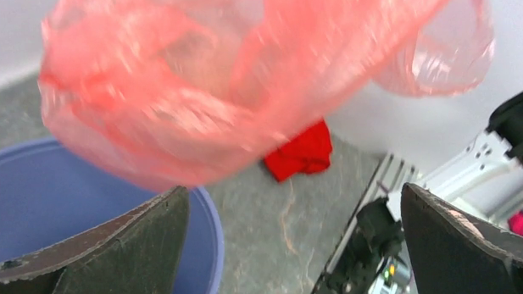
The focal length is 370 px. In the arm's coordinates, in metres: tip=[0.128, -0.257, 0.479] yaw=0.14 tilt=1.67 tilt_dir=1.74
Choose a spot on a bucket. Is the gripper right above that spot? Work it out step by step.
Bucket: at (29, 196)
Where the gripper would land: below the picture
Error right in the picture ≈ -0.207 m
Error up in the picture ≈ 0.133 m
Picture right, in the arm's axes = (cos(yaw), sin(yaw)) = (cos(0.14), sin(0.14)) = (0.990, 0.140)
Picture up, in the arm's axes = (-sin(yaw), cos(yaw)) = (-0.140, 0.990)
Move = error right × picture right + error up × picture up = -0.207 × (0.990, 0.140) + 0.133 × (-0.140, 0.990) = (-0.224, 0.103) m
New position = tip + move = (0.128, -0.257) + (-0.224, 0.103) = (-0.096, -0.154) m
Length of the move = √((-0.224)² + 0.103²) = 0.247 m
Lined up (within 0.02 m)? 0.247 ≥ 0.02, so no
